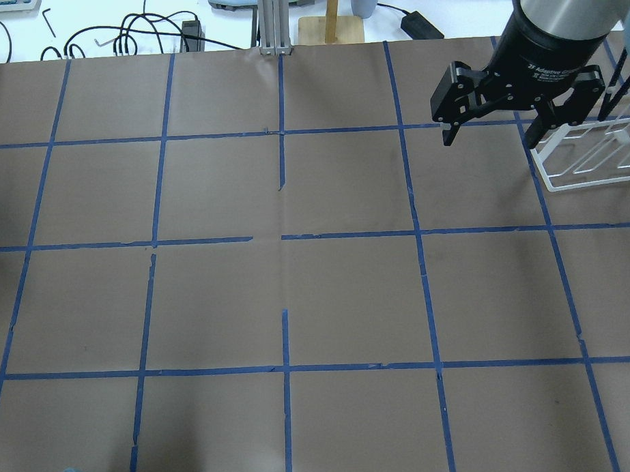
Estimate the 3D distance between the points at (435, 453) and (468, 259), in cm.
33.1
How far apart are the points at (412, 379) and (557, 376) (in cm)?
22.8
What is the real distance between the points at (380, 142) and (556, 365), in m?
0.502
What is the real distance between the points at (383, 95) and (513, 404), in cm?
63.3
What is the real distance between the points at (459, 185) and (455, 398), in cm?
39.6
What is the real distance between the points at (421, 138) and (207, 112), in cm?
44.7
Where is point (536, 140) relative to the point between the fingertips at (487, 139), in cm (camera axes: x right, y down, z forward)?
4.3, 0.6, -2.1
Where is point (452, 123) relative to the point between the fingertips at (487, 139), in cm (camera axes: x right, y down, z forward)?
-5.5, -0.8, -3.8
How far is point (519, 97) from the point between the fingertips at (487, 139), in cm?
8.4
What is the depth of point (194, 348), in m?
0.805
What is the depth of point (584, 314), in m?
0.798
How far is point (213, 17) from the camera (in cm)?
123.4
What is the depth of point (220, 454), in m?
0.739
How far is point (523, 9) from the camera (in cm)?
38.3
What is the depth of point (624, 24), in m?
0.274
